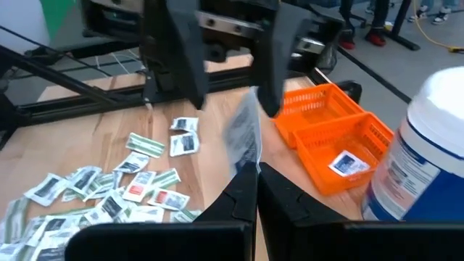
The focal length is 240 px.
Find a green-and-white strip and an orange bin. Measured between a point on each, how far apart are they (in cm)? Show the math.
Green-and-white strip: at (141, 144), depth ~ 46.9 cm
Orange bin: at (357, 134), depth ~ 44.0 cm
Difference in the image plane ~ 41.9 cm
Depth difference = 46.9 - 44.0 = 2.9 cm
Distance = sqrt(difference in the image plane**2 + depth difference**2) = sqrt(41.9**2 + 2.9**2) = 42.0 cm
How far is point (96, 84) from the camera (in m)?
0.664
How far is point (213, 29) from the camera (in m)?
0.170
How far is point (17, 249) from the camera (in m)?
0.331
